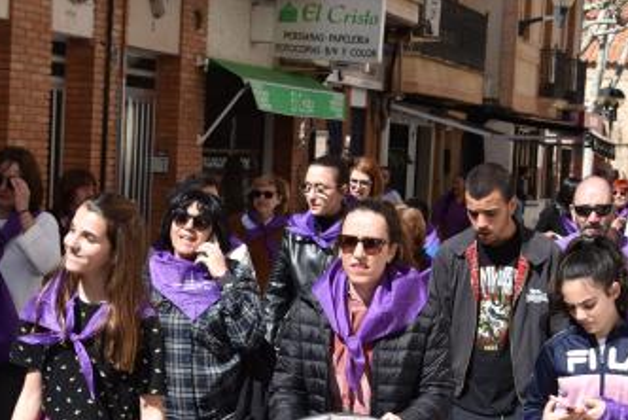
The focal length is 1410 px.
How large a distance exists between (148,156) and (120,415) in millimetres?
11087

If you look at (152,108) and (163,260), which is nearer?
(163,260)

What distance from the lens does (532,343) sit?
5842 mm

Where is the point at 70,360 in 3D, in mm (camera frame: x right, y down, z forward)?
(-795, 492, 4590)

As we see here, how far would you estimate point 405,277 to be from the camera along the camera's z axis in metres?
5.35

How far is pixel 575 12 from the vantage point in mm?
42379

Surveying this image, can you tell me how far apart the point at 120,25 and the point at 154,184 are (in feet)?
7.75

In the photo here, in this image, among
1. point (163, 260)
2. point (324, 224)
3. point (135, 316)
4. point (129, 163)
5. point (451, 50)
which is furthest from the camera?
point (451, 50)

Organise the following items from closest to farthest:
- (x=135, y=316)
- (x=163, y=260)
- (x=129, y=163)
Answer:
(x=135, y=316) → (x=163, y=260) → (x=129, y=163)

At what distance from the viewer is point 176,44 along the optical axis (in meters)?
15.4

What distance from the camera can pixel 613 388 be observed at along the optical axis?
528 centimetres

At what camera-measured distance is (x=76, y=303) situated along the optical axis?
463 centimetres

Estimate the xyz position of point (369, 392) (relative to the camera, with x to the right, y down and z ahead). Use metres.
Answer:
(0.21, 0.68, 5.29)

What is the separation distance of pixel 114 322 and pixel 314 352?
1021 mm

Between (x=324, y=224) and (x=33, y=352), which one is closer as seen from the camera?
(x=33, y=352)

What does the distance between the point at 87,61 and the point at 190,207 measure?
818cm

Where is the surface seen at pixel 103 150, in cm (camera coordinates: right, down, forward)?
(-208, -59, 1387)

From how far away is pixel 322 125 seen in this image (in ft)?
68.5

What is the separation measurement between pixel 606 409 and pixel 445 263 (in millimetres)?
1155

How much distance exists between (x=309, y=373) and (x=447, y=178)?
1034 inches

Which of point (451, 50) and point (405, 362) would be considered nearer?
point (405, 362)

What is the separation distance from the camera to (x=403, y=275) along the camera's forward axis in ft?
17.6

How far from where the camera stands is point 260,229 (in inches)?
337
